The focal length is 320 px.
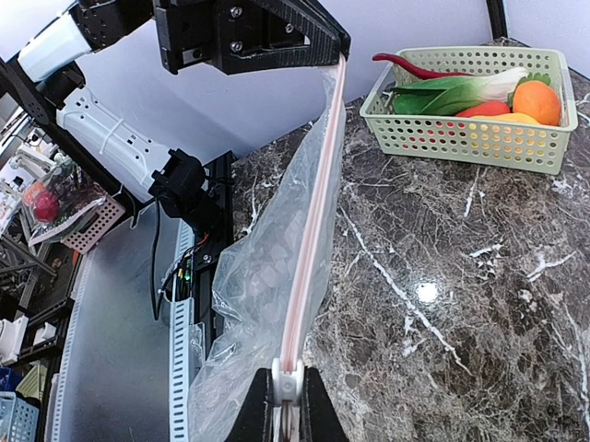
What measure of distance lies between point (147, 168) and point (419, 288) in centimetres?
39.6

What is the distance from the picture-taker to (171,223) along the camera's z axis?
63.5cm

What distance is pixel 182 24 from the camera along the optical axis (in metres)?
0.14

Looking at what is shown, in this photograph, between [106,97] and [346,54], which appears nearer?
[346,54]

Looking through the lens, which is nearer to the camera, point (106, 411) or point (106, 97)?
point (106, 411)

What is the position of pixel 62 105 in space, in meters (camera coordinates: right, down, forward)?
(-0.326, -0.169, 0.359)

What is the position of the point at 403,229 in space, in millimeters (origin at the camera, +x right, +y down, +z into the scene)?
(145, 10, 374)

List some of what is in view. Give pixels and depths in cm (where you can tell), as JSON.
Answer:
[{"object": "food", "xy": [483, 109], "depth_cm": 36.8}, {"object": "zip-top bag", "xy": [262, 276]}, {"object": "zipper", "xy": [313, 212]}]

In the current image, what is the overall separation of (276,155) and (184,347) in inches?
15.28

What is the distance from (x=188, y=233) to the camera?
58.2cm

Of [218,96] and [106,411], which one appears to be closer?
[106,411]

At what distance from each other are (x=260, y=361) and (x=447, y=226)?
268 millimetres

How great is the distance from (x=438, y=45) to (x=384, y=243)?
0.53m

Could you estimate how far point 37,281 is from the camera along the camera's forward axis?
261.6 centimetres

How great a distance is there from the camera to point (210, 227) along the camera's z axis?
0.53 metres

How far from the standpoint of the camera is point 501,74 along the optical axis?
371mm

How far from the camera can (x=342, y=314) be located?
346 mm

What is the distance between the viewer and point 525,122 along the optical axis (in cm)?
27.4
